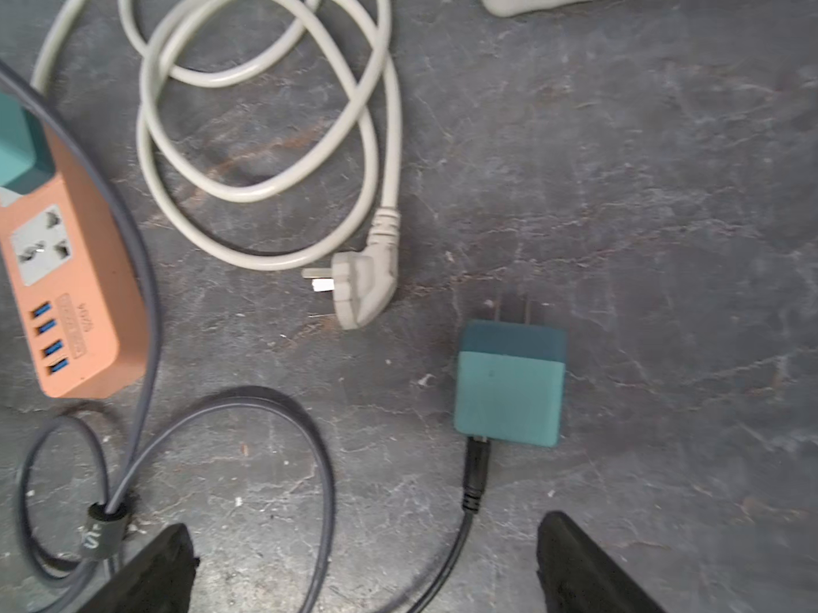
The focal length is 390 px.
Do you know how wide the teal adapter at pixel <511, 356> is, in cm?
4.1
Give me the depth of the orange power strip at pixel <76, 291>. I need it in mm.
202
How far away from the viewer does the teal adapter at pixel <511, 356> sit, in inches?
6.3
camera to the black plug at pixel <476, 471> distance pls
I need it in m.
0.176
